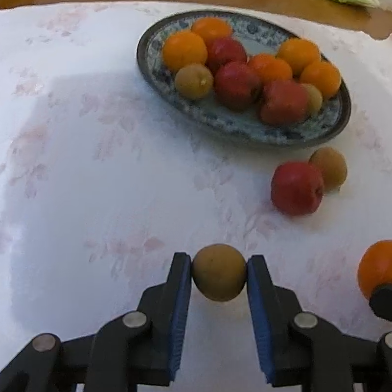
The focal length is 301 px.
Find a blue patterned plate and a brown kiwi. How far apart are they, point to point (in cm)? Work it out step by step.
Blue patterned plate: at (341, 118), depth ~ 21.1 cm
Brown kiwi: at (219, 272), depth ~ 11.3 cm
Offset in the image plane ~ 12.7 cm
Depth offset = 21.1 - 11.3 = 9.8 cm
Distance = sqrt(offset in the image plane**2 + depth offset**2) = sqrt(12.7**2 + 9.8**2) = 16.0 cm
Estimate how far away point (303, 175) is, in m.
0.159
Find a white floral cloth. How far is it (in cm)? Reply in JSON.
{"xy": [8, 169], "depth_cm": 14.9}
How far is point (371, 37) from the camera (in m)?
0.388
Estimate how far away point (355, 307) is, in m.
0.153
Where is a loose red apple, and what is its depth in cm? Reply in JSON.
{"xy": [297, 188], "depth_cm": 15.7}
